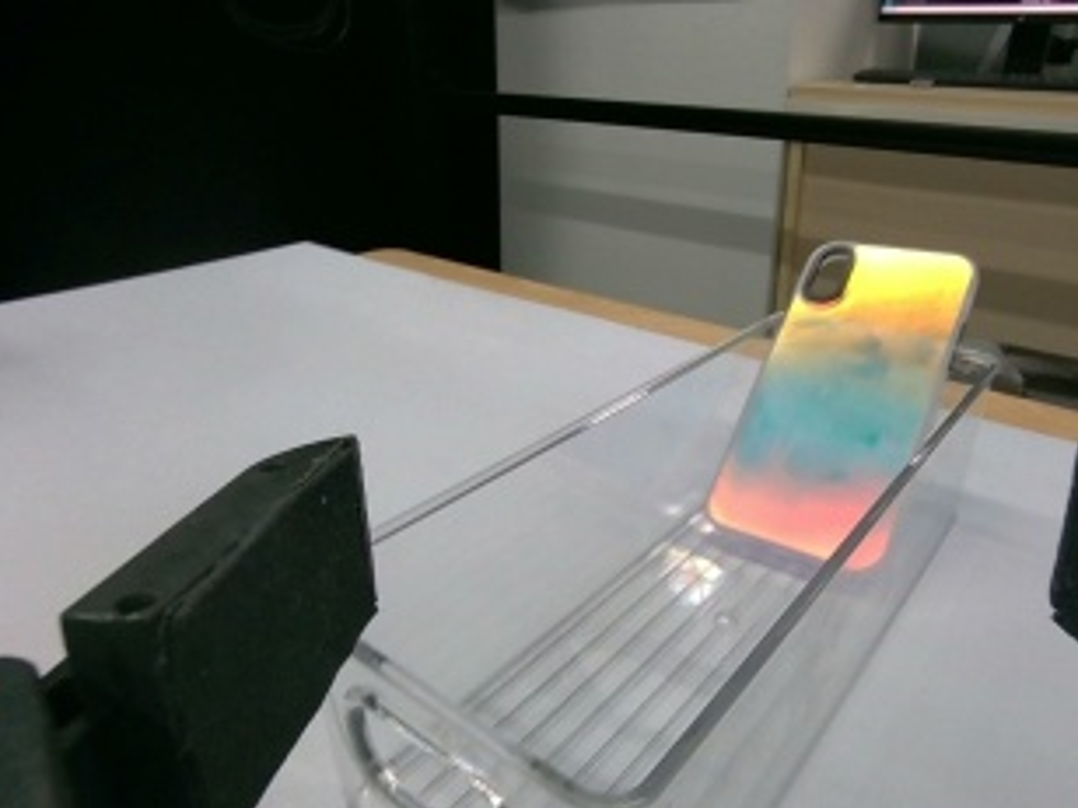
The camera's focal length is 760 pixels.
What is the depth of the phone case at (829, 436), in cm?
32.7
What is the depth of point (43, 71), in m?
1.152
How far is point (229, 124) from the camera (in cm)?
138.8
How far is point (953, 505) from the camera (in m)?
0.307
